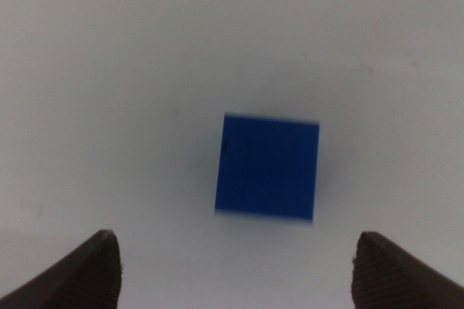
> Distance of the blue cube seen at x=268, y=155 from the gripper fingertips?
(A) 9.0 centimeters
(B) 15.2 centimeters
A
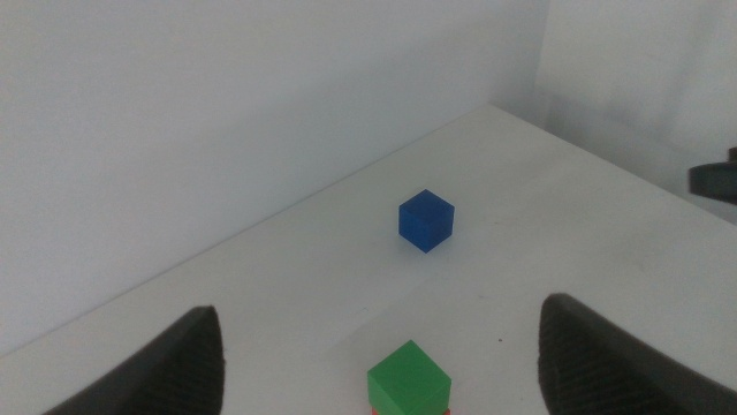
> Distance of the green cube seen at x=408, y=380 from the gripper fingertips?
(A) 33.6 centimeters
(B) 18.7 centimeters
A
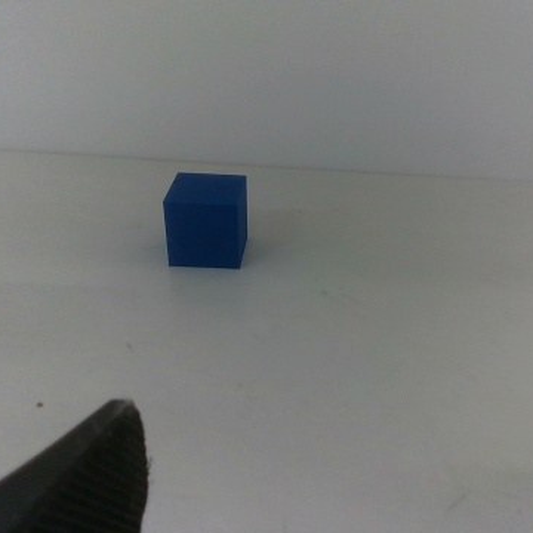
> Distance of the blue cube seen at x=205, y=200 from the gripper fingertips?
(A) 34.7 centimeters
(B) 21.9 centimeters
A
